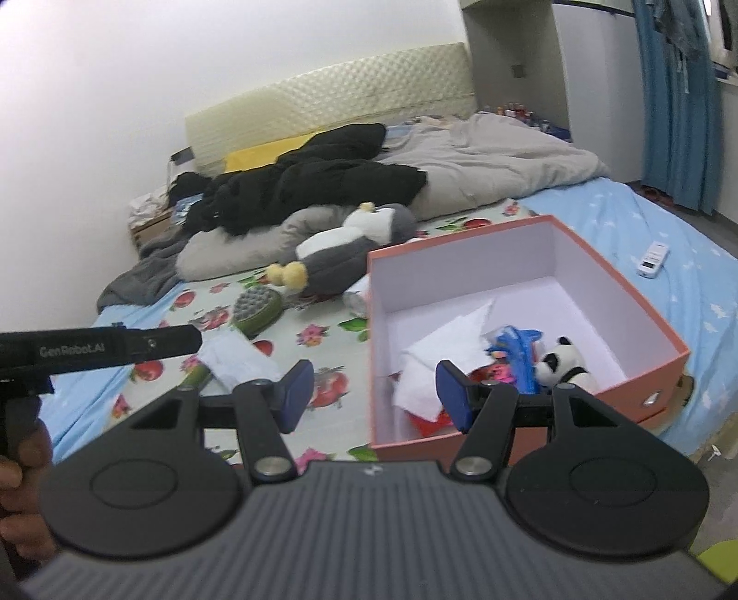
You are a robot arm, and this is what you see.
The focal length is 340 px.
> Estimate depth: the blue sheet at (x=646, y=222). Round it.
24 inches
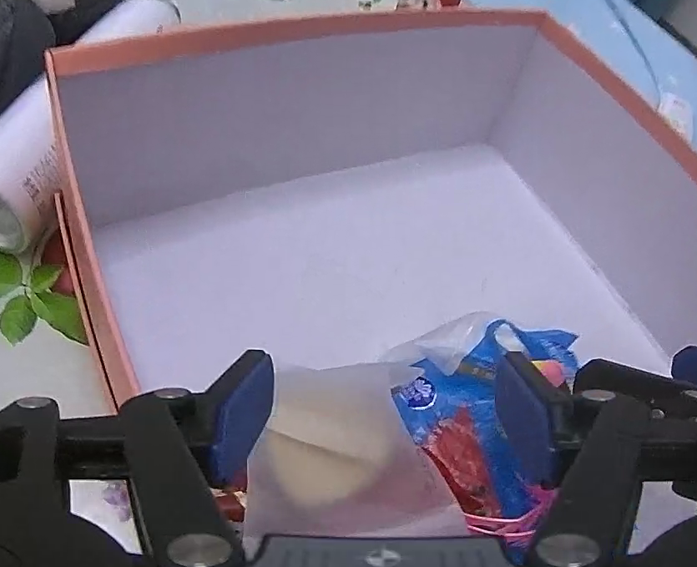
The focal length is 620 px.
> Estimate depth: the orange box at (x=296, y=32). Round it.
12 inches
